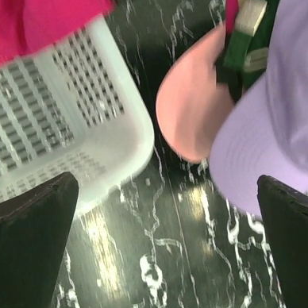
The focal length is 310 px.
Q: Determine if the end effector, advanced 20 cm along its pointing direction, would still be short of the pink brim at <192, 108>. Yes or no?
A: no
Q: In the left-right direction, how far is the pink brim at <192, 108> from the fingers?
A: right 2.1 cm
